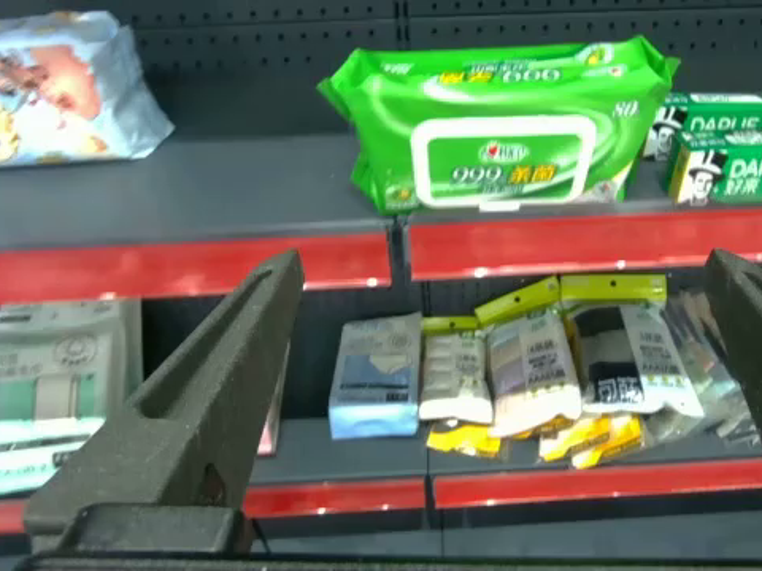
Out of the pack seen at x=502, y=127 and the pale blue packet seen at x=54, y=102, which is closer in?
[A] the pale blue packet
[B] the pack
[B]
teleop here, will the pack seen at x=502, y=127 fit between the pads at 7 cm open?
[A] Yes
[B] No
[B]
